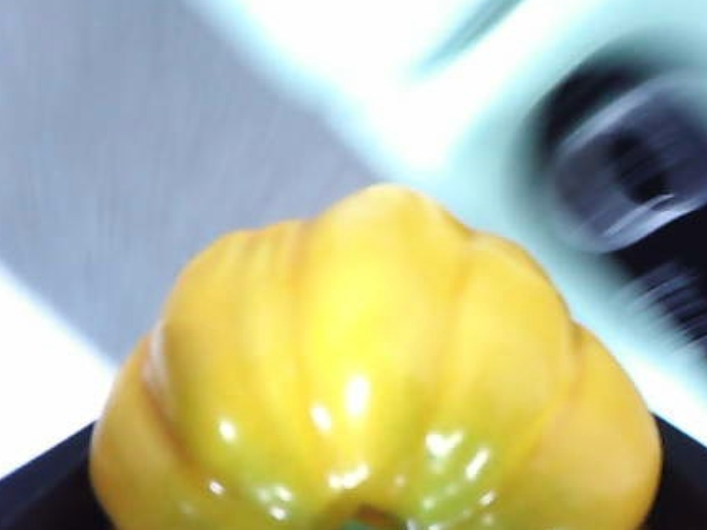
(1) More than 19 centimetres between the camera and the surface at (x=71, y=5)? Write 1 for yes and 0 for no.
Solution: 1
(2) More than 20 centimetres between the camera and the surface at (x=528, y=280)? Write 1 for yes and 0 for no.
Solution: 0
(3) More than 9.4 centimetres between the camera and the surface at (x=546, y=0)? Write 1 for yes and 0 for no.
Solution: 1
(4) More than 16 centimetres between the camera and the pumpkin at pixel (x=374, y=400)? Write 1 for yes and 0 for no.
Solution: 0
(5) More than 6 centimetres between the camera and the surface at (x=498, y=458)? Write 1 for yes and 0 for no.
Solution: 1
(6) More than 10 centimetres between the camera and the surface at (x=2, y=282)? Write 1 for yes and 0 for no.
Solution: 1
